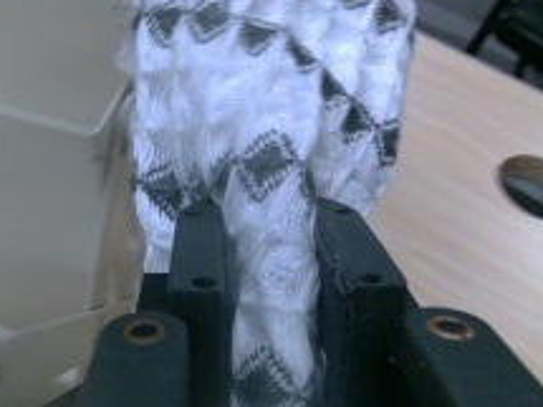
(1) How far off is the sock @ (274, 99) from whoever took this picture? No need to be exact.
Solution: 107 mm.
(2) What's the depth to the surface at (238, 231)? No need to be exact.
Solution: 94 mm.
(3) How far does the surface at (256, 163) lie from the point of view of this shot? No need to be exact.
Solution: 98 mm.
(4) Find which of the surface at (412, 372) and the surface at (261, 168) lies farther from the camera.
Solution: The surface at (261, 168).
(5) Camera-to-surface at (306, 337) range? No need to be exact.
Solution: 84 mm.
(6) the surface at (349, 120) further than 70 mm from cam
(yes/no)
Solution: Yes.
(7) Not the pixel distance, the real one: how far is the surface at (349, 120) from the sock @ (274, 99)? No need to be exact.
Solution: 22 mm.
